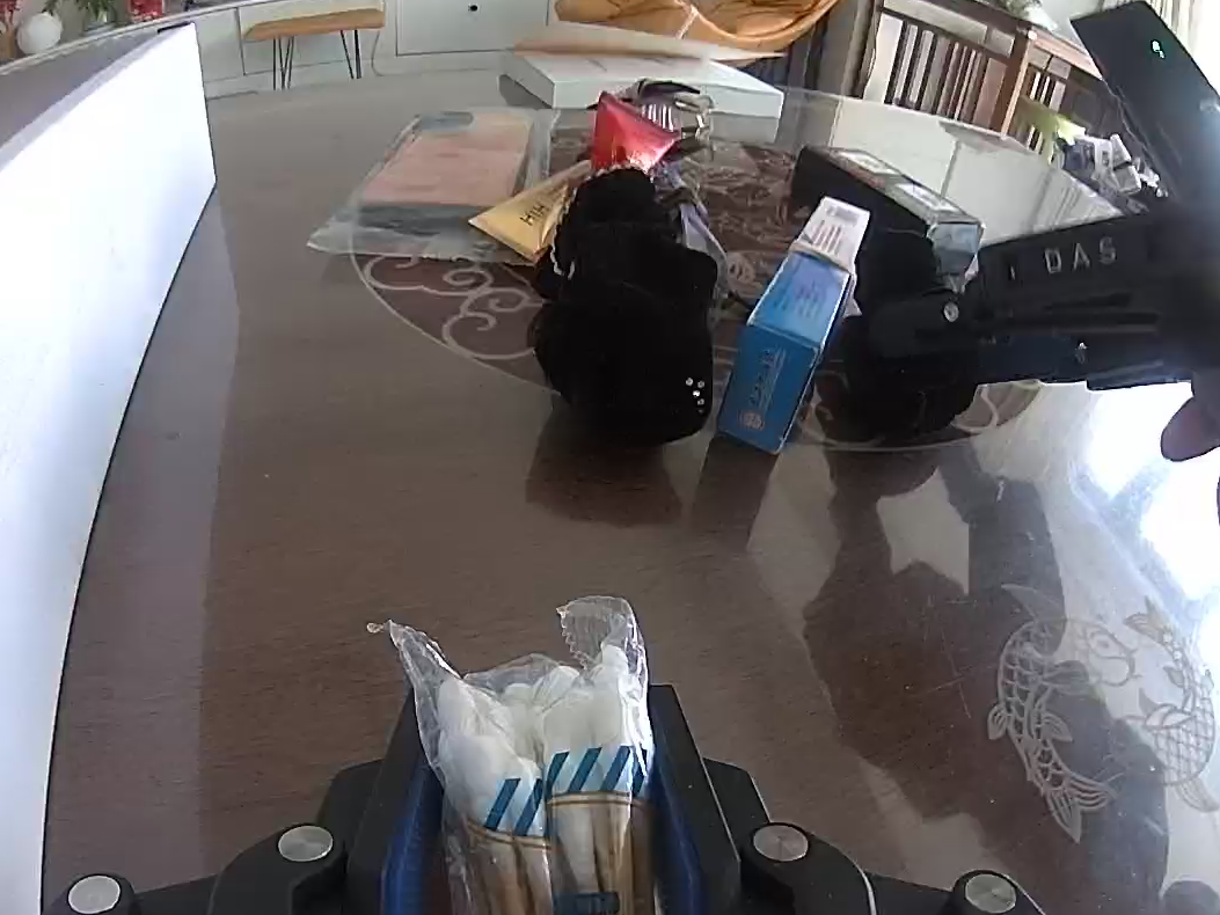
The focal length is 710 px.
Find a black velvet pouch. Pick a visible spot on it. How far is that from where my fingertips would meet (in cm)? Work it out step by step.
Where the fingertips would meet: at (532, 713), depth ≈ 13.1 cm
Black velvet pouch: at (619, 332), depth ≈ 19.4 cm
Ahead = object depth - fingertip depth = 19.4 - 13.1 = 6.3 cm
Right of the fingertips ≈ 2.4 cm
Down from the fingertips ≈ -8.9 cm
Straight-line distance = √(ahead² + right² + down²) = √(6.3² + 2.4² + (-8.9)²) = 11.2 cm
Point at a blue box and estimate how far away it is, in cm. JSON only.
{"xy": [786, 332], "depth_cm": 18.8}
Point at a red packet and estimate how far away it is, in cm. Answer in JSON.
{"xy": [625, 139], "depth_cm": 30.1}
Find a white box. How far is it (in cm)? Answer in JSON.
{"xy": [567, 82], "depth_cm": 45.4}
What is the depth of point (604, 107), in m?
0.310
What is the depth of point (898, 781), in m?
0.145
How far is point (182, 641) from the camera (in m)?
0.160
